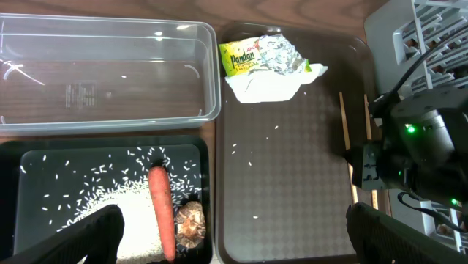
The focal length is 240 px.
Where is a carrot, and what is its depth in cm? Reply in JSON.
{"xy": [158, 179], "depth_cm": 33.1}
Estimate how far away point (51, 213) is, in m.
0.32
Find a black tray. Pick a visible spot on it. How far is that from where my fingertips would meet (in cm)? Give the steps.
Where the fingertips would meet: at (233, 216), depth ≈ 9.5 cm
Black tray: at (283, 195), depth ≈ 38.8 cm
Forward = object depth - fingertip depth = 38.8 - 9.5 = 29.3 cm
Right of the fingertips ≈ 7.9 cm
Down from the fingertips ≈ 6.9 cm
Distance = √(forward² + right² + down²) = √(29.3² + 7.9² + 6.9²) = 31.1 cm
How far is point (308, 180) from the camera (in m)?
0.40
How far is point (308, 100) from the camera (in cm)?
42.5
